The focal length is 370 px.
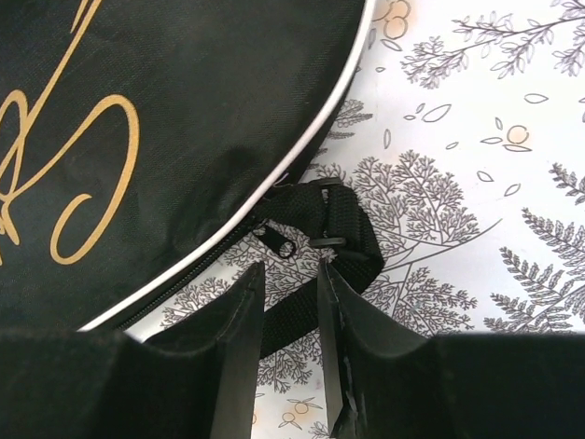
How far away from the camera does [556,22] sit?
0.130 metres

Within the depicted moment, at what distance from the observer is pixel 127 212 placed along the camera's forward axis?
0.133m

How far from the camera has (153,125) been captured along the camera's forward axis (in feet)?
0.399

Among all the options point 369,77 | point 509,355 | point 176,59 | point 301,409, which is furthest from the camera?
point 301,409

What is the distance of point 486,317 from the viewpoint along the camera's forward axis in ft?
0.523

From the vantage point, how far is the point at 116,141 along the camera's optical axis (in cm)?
12.4

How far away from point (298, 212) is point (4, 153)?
108 millimetres

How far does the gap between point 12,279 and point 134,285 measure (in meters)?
0.049

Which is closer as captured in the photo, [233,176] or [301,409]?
[233,176]

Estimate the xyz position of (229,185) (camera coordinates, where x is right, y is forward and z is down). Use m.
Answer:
(-0.022, 0.130, -0.012)

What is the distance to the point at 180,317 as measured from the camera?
177mm

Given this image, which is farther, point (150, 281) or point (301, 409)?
point (301, 409)

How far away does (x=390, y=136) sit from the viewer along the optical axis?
146mm

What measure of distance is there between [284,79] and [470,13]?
2.97 inches

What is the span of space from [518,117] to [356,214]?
0.072 m

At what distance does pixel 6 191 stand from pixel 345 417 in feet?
0.461

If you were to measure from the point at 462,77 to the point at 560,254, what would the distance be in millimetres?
83

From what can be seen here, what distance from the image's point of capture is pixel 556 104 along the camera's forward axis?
0.136 meters

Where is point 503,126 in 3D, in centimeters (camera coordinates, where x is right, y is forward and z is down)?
(8.1, 14.0, -3.6)

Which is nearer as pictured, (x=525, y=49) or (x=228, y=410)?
(x=228, y=410)

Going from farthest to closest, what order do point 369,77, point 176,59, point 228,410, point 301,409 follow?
point 301,409
point 369,77
point 176,59
point 228,410

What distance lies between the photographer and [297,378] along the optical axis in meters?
0.178

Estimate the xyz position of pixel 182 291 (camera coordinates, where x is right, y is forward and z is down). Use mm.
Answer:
(-52, 173, 34)
